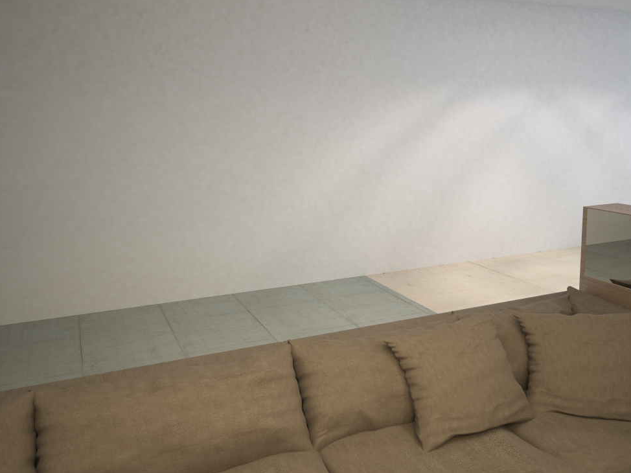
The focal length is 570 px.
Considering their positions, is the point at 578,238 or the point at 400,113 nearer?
the point at 400,113

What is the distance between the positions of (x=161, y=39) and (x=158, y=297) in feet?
6.44

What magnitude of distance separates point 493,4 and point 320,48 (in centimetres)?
186

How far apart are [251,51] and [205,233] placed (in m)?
1.49

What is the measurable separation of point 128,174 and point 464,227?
3.17 meters

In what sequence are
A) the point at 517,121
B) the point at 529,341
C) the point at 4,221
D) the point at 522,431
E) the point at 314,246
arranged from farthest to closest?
the point at 517,121 → the point at 314,246 → the point at 4,221 → the point at 529,341 → the point at 522,431

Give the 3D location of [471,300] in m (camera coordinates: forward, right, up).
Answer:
(4.51, 1.22, -0.49)

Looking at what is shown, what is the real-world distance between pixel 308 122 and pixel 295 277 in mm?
1332

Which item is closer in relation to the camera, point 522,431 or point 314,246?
point 522,431

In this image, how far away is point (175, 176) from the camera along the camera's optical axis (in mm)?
4398

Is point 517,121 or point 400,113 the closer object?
point 400,113

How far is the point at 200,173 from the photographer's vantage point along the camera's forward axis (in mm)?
4470

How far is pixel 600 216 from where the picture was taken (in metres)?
2.57

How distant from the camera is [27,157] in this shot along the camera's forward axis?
3971 millimetres

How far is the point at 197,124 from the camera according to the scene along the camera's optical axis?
438 cm

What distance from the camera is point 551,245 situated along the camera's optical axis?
20.0 feet

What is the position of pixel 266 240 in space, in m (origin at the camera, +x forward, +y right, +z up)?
(4.79, -0.41, -0.03)

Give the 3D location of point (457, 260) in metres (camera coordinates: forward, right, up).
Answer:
(5.62, 1.38, -0.23)

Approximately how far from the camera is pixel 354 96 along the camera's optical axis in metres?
4.86

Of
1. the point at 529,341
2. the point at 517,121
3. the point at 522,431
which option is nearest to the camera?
the point at 522,431

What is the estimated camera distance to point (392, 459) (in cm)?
181

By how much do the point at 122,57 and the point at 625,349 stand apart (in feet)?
11.9

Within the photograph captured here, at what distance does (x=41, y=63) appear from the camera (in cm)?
389
